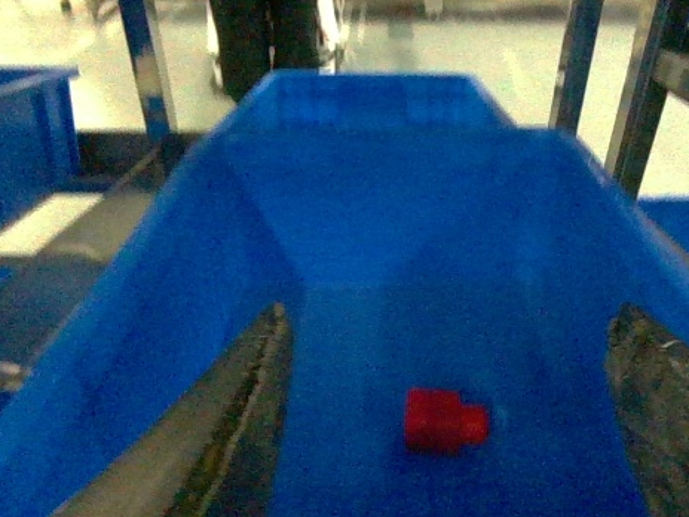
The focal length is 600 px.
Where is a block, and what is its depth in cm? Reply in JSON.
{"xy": [444, 421], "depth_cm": 41.0}
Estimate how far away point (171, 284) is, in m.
0.390
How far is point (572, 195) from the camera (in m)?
0.489
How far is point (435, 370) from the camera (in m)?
0.491
